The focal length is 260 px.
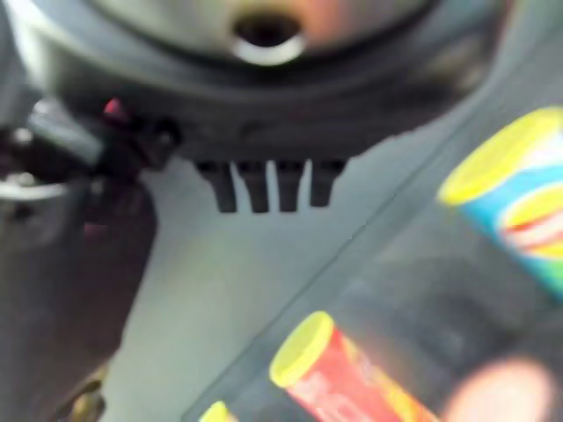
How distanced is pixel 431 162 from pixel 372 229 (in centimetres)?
9.7

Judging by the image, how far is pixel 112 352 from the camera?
8.6cm

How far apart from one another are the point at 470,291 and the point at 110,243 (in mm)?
340

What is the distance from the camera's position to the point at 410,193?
0.302 metres

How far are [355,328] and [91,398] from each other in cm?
28.4

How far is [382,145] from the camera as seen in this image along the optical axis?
307mm

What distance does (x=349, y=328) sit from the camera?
32.8 cm

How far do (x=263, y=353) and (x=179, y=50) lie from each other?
0.383 m

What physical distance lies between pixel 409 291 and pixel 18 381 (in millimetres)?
325

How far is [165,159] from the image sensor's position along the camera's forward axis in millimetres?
71

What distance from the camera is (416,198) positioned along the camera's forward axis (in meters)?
0.300

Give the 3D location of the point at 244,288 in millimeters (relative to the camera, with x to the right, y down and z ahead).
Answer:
(-49, 94, 365)

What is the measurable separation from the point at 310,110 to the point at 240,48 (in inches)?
0.66

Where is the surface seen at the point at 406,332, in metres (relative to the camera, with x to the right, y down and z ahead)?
(0.146, 0.131, 0.309)

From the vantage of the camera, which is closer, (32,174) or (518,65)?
(32,174)

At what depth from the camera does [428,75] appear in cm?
4.5

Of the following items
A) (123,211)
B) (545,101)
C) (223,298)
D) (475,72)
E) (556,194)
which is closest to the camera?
(475,72)

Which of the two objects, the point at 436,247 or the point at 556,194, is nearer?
the point at 556,194

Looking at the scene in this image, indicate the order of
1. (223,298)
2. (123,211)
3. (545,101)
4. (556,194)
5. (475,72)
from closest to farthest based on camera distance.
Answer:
(475,72), (123,211), (556,194), (545,101), (223,298)

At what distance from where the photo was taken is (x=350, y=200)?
32.0cm

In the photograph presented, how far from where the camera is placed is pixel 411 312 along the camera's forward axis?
12.07 inches

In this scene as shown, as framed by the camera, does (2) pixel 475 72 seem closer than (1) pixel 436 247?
Yes

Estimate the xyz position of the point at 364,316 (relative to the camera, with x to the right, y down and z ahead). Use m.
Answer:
(0.102, 0.117, 0.322)
